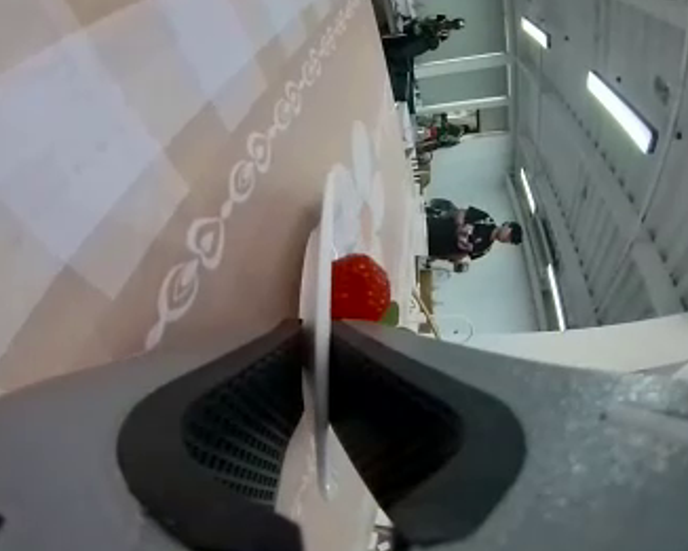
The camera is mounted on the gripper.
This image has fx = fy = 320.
Check which of the point at (467,110) and the point at (258,442) is farther from the camera.
The point at (467,110)

Check which of the point at (435,91) and the point at (275,89) is farther from the camera.
The point at (435,91)

Check which of the point at (347,112) and the point at (562,64) is farther from the camera.
The point at (562,64)

distance camera the point at (262,279)
In cm, please.
Roughly 14.1 centimetres

